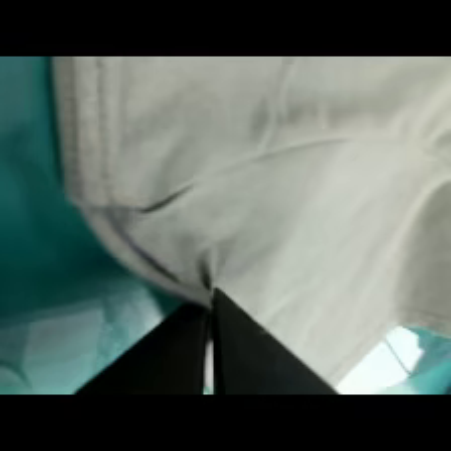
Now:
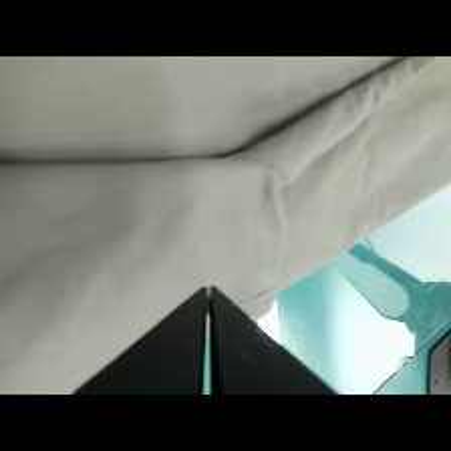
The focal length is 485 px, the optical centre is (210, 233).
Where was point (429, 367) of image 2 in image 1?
out of view
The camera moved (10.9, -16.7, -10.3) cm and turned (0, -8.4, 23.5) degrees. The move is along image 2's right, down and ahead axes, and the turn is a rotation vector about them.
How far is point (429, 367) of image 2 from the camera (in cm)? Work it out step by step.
Match in image 1: out of view, so can't triangulate
Depth ≈ 58.1 cm
